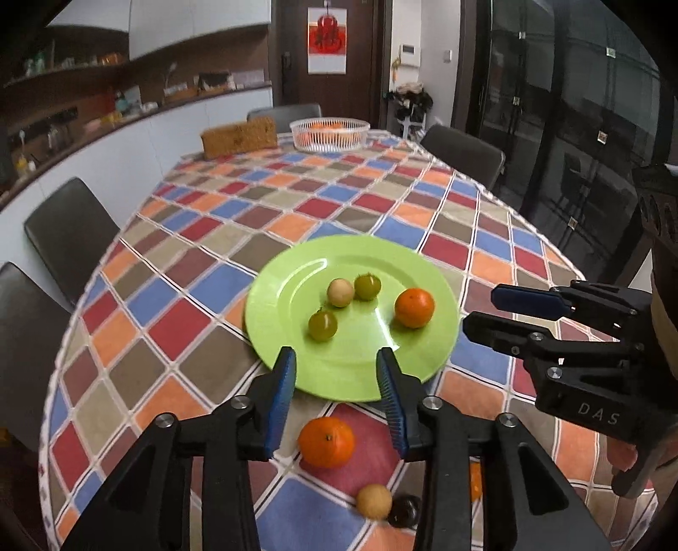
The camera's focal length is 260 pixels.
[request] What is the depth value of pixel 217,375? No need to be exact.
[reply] 0.22 meters
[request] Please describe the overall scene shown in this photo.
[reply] A table with a multicoloured checked cloth holds a green plate with several small round fruits, and more fruits lie on the cloth in front of it. Two black grippers reach into view, while a brown box and a white basket stand at the far end of the table. Chairs surround the table, with a kitchen counter on the left and dark glass-panelled doors on the right.
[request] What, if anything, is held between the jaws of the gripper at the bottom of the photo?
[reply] Nothing; the jaws are open.
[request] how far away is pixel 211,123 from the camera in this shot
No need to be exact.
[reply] 1.38 meters
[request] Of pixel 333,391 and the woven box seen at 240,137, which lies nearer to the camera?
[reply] pixel 333,391
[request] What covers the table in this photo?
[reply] A multicoloured checked tablecloth.
